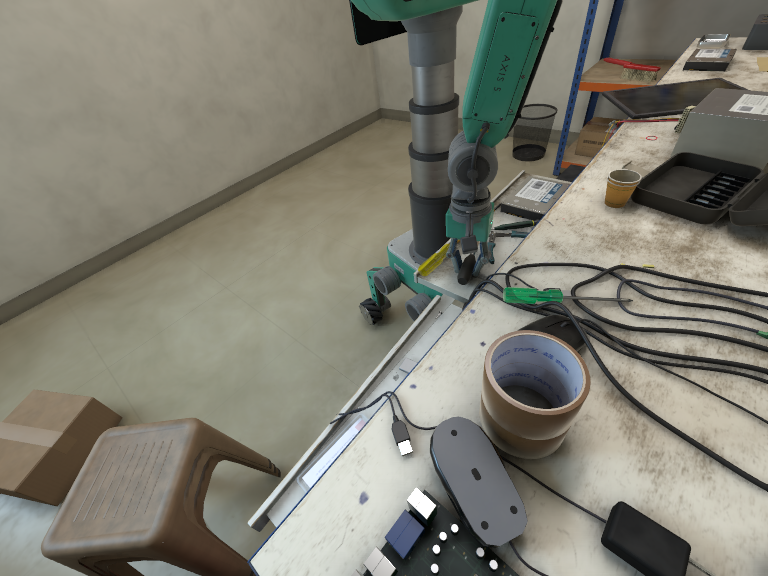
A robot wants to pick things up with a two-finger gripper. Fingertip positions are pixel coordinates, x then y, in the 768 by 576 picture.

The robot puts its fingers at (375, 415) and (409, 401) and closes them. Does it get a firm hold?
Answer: Yes

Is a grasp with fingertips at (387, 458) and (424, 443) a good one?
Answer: No

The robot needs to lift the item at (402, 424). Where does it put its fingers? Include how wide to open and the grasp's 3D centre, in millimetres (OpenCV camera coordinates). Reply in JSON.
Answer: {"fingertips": [[382, 439], [416, 425]], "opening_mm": 41, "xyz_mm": [17, 156, 372]}

